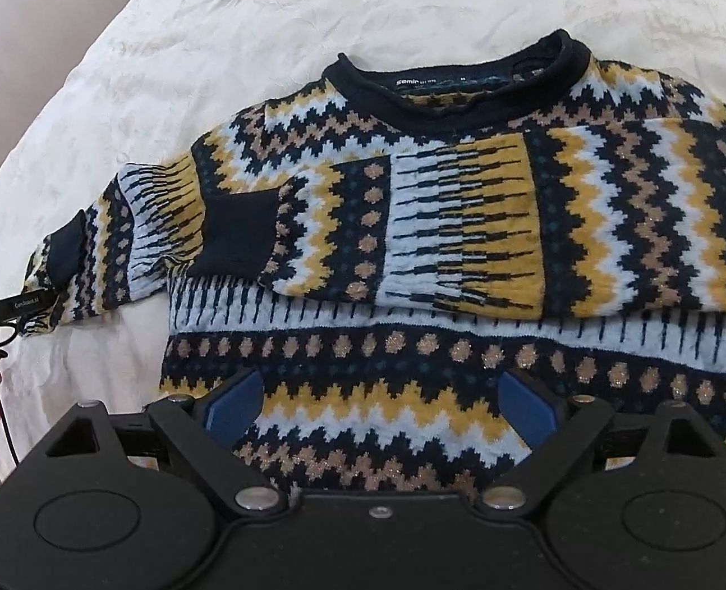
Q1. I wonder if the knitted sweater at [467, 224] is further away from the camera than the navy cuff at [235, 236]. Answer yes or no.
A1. no

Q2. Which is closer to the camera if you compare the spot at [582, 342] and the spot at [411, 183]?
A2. the spot at [582, 342]

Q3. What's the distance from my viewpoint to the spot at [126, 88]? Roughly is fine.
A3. 452 millimetres

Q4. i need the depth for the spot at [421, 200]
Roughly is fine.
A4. 241 millimetres

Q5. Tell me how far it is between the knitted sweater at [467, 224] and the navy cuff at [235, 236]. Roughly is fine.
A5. 161 millimetres

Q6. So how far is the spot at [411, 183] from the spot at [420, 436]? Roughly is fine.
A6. 148 millimetres

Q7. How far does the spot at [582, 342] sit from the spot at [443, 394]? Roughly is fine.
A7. 75 millimetres

